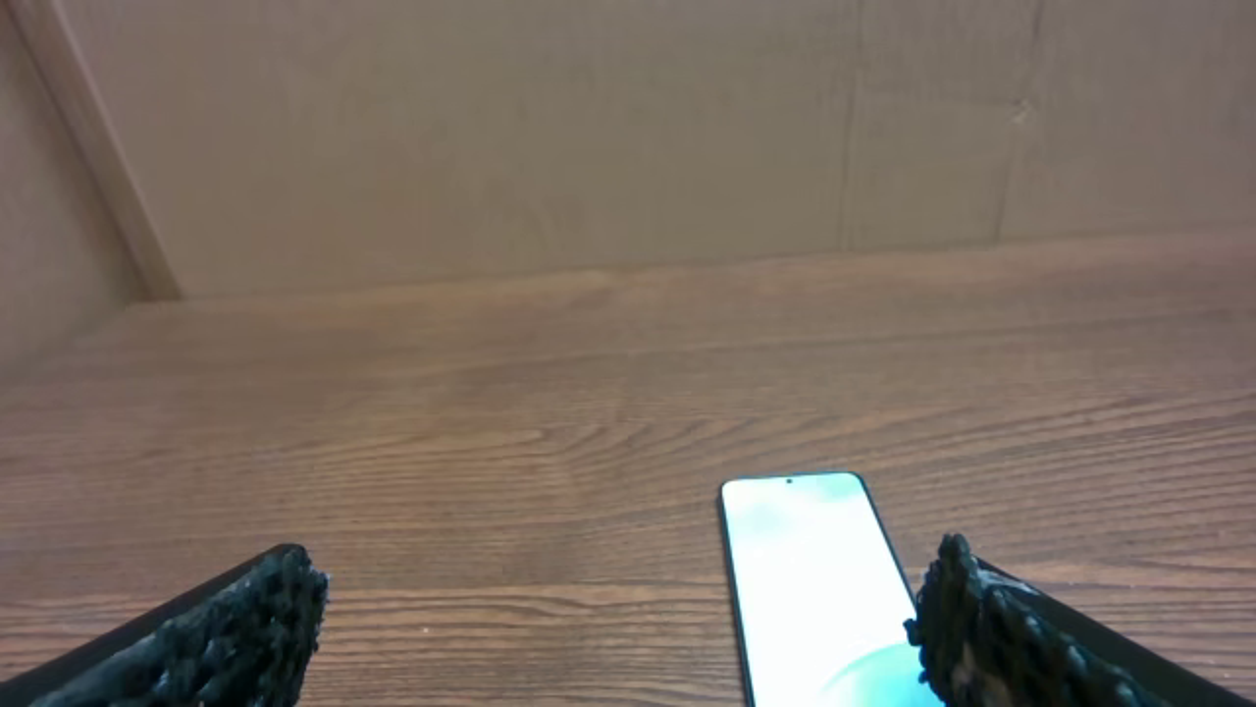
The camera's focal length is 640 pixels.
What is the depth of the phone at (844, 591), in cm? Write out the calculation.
Actual size ≈ 7.5 cm
Opposite edges: (734, 607), (905, 583)
Size in the image = √((905 - 734)² + (607 - 583)²) = 173 px
Distance from the camera = focal length · actual size / size in the image = 640 · 7.5 / 173 = 27.7 cm
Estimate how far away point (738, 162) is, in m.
0.575
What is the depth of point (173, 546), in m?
0.349
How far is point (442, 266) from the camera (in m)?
0.634
